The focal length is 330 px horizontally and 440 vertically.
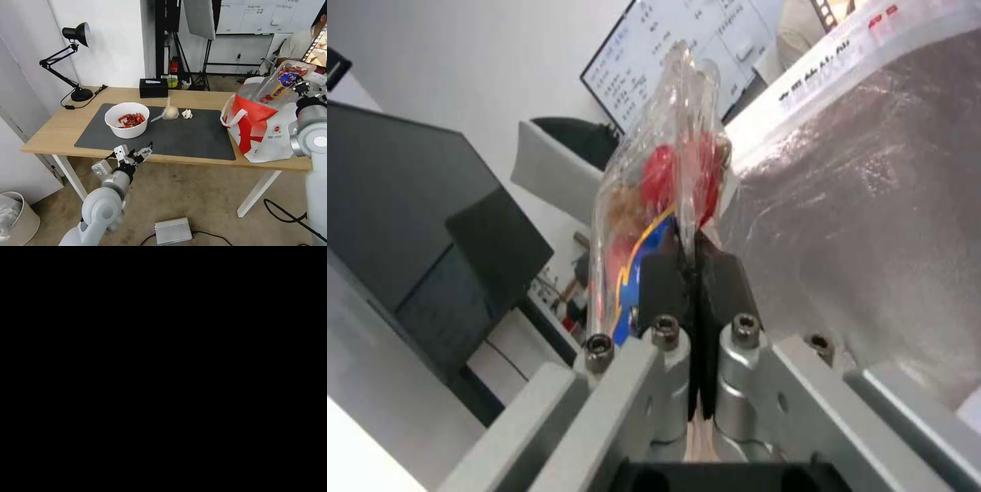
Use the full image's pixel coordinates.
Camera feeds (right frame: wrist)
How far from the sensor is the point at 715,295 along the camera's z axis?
0.342 feet

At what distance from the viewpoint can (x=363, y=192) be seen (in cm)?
70.7

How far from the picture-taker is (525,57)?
262.7 centimetres

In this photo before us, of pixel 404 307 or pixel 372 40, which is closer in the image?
pixel 404 307

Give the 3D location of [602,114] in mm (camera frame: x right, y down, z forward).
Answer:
(-432, -813, 2743)

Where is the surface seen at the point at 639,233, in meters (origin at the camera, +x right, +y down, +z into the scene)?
(-0.007, -0.004, 0.151)

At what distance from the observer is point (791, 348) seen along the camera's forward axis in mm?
79

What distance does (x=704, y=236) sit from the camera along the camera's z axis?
0.135 metres

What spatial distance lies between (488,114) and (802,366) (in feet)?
10.001

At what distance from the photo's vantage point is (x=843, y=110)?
0.843ft

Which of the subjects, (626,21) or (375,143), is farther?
(626,21)

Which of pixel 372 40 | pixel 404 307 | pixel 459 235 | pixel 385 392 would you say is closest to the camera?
pixel 404 307

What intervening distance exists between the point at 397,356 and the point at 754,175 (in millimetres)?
921

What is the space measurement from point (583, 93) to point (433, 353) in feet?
7.735

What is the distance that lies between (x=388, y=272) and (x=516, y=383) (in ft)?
1.887

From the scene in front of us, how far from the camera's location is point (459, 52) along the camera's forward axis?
101.54 inches

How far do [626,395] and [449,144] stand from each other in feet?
4.743

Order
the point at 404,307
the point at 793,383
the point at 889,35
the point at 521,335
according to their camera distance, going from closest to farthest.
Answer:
the point at 793,383 → the point at 889,35 → the point at 404,307 → the point at 521,335

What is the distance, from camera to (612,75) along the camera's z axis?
2581 mm

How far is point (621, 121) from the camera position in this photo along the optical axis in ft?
8.668

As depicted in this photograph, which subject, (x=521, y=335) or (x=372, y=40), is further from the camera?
(x=372, y=40)

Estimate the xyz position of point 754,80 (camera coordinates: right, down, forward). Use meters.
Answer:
(0.841, -1.043, 2.795)

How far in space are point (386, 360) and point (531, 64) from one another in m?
2.287
